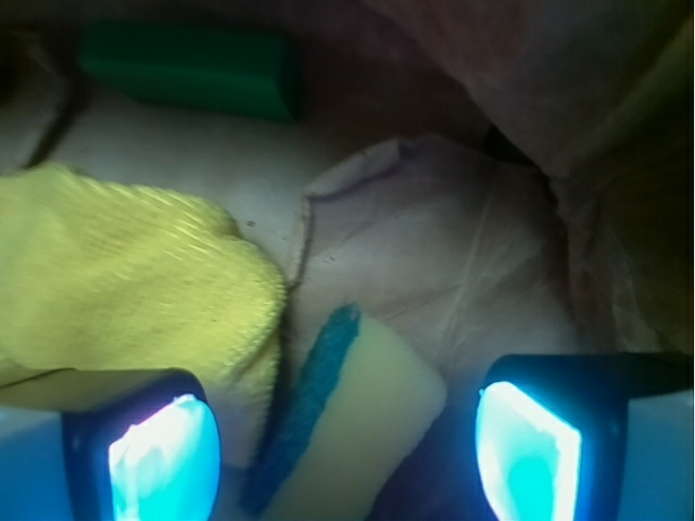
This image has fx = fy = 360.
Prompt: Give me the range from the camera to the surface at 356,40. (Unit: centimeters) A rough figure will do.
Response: 11 cm

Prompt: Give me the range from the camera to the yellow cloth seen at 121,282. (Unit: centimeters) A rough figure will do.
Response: 8 cm

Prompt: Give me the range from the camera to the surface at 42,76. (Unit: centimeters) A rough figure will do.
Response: 12 cm

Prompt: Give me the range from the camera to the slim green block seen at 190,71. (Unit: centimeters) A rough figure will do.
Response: 9 cm

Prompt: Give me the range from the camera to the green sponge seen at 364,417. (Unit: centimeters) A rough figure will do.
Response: 8 cm

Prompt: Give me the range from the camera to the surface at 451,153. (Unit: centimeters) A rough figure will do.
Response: 10 cm

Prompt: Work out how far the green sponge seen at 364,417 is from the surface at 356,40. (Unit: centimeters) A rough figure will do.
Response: 11 cm

